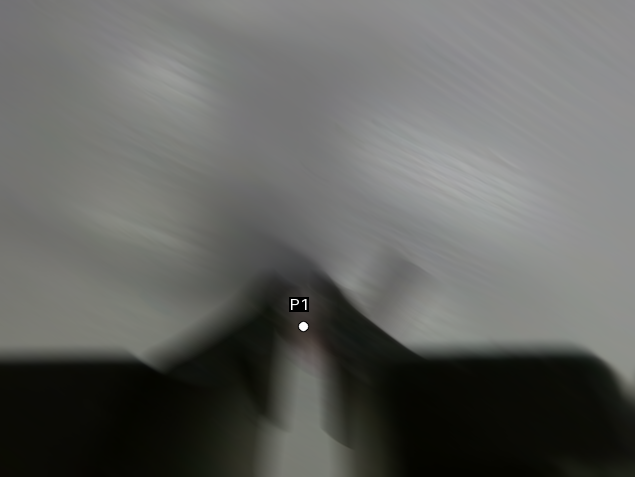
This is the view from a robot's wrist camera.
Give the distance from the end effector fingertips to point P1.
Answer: 2.2 centimeters
